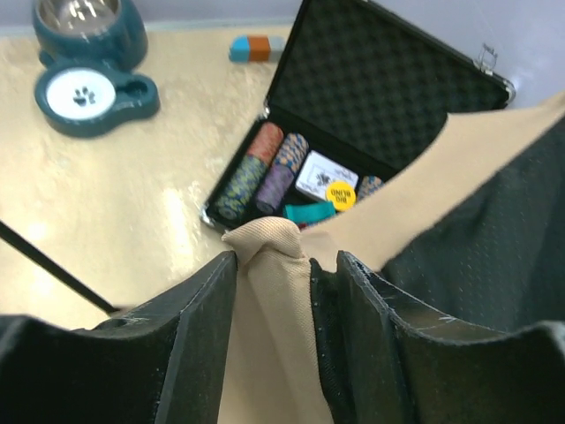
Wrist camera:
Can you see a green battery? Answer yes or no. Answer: No.
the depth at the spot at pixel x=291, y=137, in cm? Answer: Roughly 55.3 cm.
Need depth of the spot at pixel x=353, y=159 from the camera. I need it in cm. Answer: Roughly 57.8 cm.
